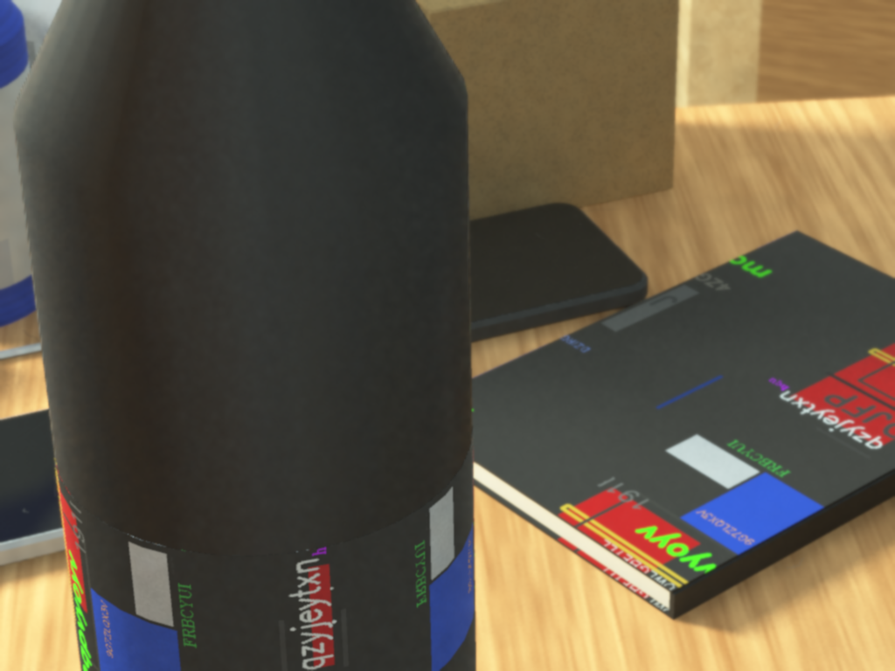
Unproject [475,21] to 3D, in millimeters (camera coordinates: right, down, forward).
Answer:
(10, -113, 851)

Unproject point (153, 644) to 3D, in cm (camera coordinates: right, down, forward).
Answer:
(-6.0, 6.3, 47.9)

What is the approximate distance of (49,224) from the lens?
44.2cm

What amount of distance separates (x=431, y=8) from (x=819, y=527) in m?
0.246

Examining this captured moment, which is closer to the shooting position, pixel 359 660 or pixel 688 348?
pixel 359 660

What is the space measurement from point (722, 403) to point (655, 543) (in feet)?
0.268

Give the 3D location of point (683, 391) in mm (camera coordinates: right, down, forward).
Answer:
(78, 19, 777)

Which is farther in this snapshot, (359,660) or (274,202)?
(359,660)

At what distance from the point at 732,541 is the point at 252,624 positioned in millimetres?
267

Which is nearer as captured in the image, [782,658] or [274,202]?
[274,202]

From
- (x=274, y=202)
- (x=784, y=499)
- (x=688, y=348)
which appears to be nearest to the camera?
(x=274, y=202)

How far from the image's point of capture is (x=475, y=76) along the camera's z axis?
33.95 inches

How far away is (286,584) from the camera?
1.525 ft

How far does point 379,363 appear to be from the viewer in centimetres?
44.8

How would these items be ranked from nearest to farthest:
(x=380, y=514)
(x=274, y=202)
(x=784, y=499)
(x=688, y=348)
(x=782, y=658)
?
1. (x=274, y=202)
2. (x=380, y=514)
3. (x=782, y=658)
4. (x=784, y=499)
5. (x=688, y=348)

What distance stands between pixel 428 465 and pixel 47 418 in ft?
1.078

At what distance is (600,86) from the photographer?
88.5 centimetres

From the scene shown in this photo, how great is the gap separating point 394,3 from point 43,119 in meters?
0.069

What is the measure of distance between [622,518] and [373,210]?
0.303 meters

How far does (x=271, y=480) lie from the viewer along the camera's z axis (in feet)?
1.482

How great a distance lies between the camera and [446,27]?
0.848 meters

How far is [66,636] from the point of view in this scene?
2.259 ft

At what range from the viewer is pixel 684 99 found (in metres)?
2.645
